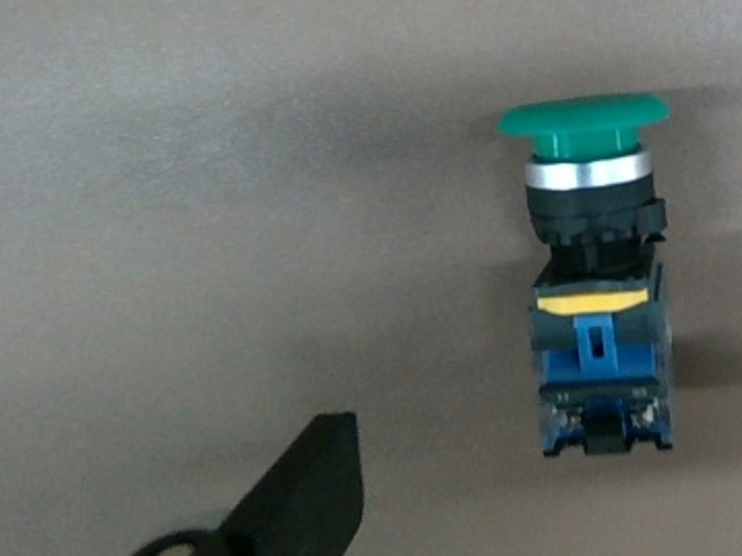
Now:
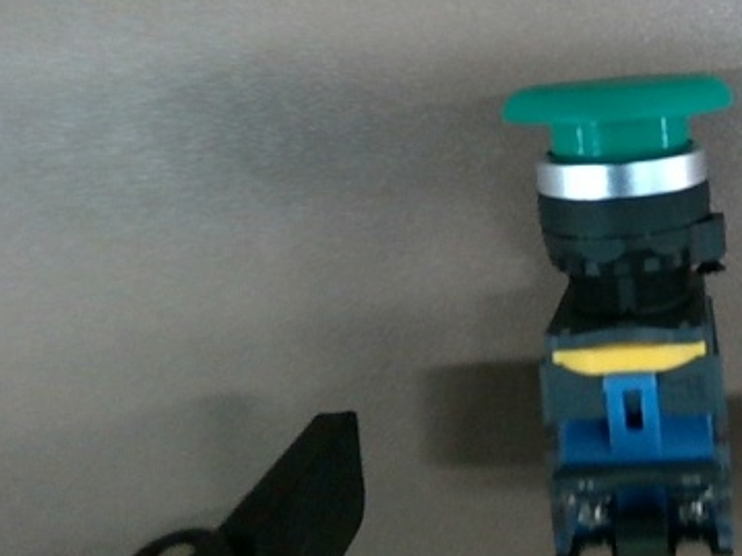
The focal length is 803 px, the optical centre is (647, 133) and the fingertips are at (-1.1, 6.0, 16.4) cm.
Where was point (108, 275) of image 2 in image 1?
[199, 255]
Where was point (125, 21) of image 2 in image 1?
[209, 59]
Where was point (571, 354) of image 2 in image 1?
[550, 301]
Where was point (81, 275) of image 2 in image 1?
[179, 256]
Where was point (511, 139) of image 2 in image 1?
[507, 144]
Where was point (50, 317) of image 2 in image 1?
[155, 288]
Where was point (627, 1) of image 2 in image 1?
[593, 37]
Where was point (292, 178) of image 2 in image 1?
[339, 178]
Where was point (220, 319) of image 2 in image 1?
[285, 286]
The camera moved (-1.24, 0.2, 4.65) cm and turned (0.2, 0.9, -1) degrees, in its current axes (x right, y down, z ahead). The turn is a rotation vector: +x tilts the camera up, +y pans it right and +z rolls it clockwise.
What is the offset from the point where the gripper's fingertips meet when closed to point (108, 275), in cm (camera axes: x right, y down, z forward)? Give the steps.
In image 1: (199, 255)
Lens distortion: small
Without the rotation = (199, 255) rotated by (-0.2, -0.9, 1) degrees = (180, 251)
Parallax in x = 180 - 108 = 72 px
Pixels from centre = 180 - 647 = -467 px
Depth = (focal length * move right - pixels from centre * move ahead) / parallax = (803 * (-1.24) - (-467) * 4.65) / 72 = (-995.72 - (-2171.55)) / 72 = 1175.83 / 72 = 16.3 cm
Right of the camera = (x - centre x) * depth / focal length = (108 - 647) * 16.3 / 803 = -10.9 cm
Down from the camera = (y - centre y) * depth / focal length = (275 - 133) * 16.3 / 803 = 2.9 cm
Offset = (right, down, depth) - fingertips = (-10.9, 2.9, 16.3) - (-1.1, 6.0, 16.4) = (-9.8, -3.1, -0.1) cm
If I closed now, would that point be between the fingertips? no
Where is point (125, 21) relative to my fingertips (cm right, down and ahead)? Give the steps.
In image 1: (209, 59)
Lens distortion: small
Without the rotation = (209, 59) rotated by (-0.2, -0.9, 1) degrees = (194, 53)
Parallax in x = 194 - 125 = 69 px
Pixels from centre = 194 - 647 = -453 px
Depth = (focal length * move right - pixels from centre * move ahead) / parallax = (803 * (-1.24) - (-453) * 4.65) / 69 = (-995.72 - (-2106.45)) / 69 = 1110.73 / 69 = 16.1 cm
Right of the camera = (x - centre x) * depth / focal length = (125 - 647) * 16.1 / 803 = -10.5 cm
Down from the camera = (y - centre y) * depth / focal length = (21 - 133) * 16.1 / 803 = -2.2 cm
Offset = (right, down, depth) - fingertips = (-10.5, -2.2, 16.1) - (-1.1, 6.0, 16.4) = (-9.4, -8.2, -0.3) cm
If I closed now, would that point be between the fingertips? no
